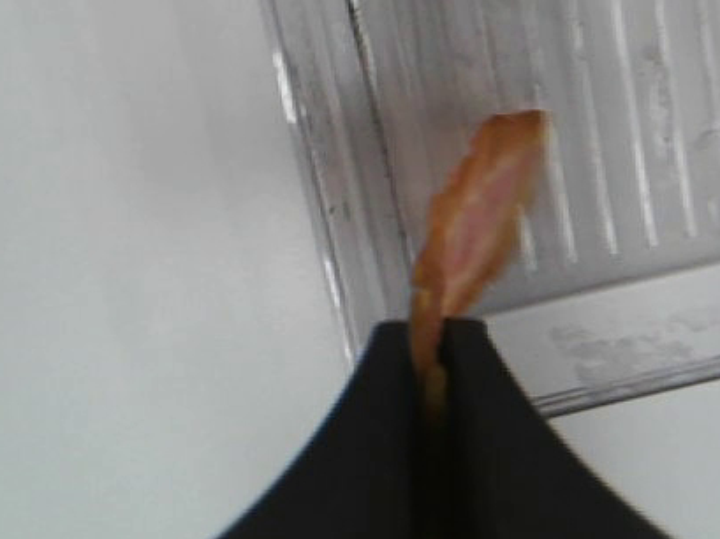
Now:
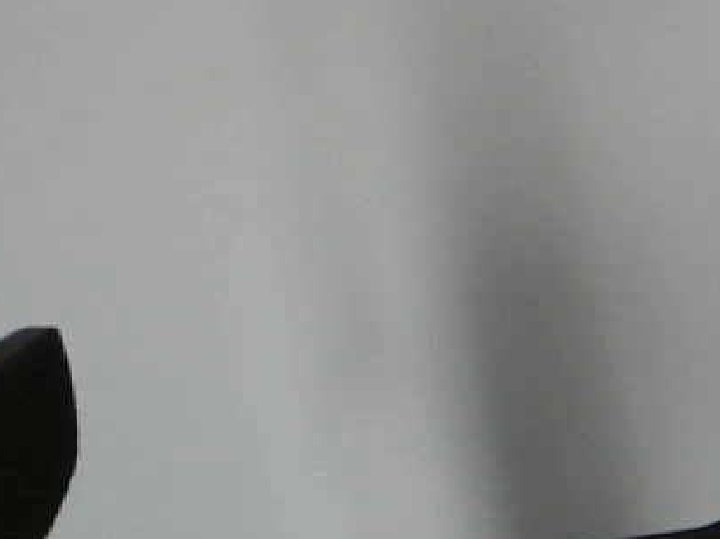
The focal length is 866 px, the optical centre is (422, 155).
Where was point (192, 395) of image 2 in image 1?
out of view
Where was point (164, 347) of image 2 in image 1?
out of view
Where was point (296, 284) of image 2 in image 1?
out of view
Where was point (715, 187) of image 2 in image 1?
out of view
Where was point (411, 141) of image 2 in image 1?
out of view
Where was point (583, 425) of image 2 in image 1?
out of view
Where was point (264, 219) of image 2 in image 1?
out of view
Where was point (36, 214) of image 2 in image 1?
out of view
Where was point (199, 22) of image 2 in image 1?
out of view
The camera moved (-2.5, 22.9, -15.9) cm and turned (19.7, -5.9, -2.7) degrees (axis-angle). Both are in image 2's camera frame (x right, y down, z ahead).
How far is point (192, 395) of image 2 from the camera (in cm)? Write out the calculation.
In image 1: out of view, so can't triangulate
Estimated depth ≈ 33.2 cm
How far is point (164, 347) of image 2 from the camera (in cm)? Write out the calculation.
In image 1: out of view, so can't triangulate
Estimated depth ≈ 33.6 cm
